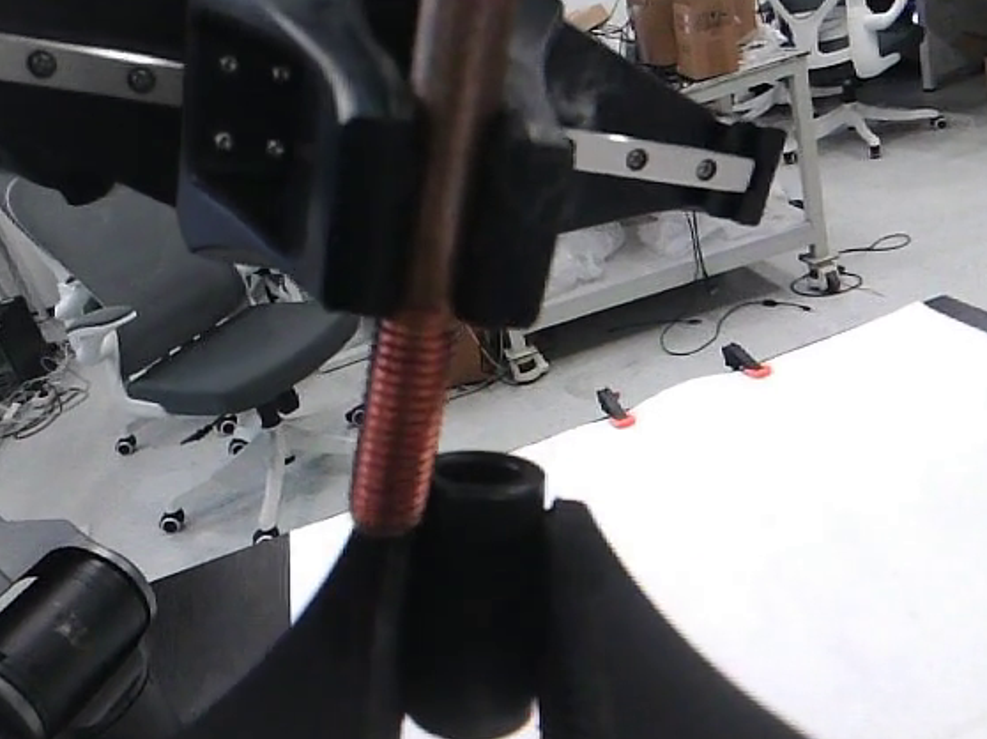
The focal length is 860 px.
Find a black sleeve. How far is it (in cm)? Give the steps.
Position in the image: (474, 607)
Opposite edges: (407, 592), (545, 601)
Apparent size = √((545 − 407)² + (601 − 592)²) = 138 px
Actual size ≈ 1.7 cm
Depth = focal length × actual size / apparent size = 860 × 1.7 / 138 = 10.6 cm
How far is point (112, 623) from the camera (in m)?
0.433
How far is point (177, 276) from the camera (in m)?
2.222
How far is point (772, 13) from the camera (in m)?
3.291
